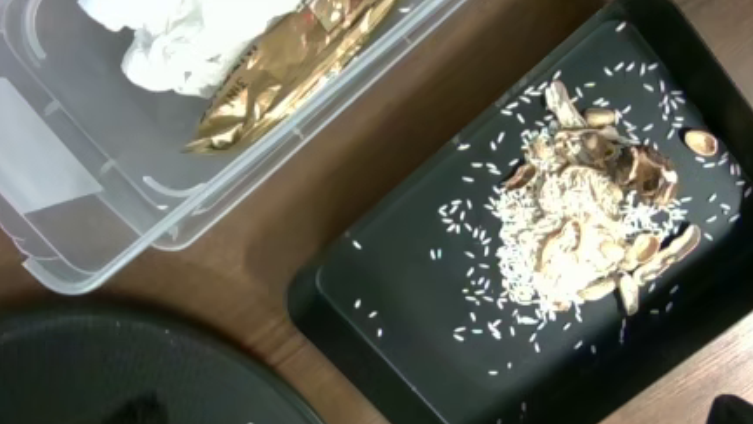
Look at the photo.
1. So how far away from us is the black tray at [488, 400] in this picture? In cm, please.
38.2cm
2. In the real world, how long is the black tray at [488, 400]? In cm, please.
28.2cm
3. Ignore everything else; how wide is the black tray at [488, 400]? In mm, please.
191mm
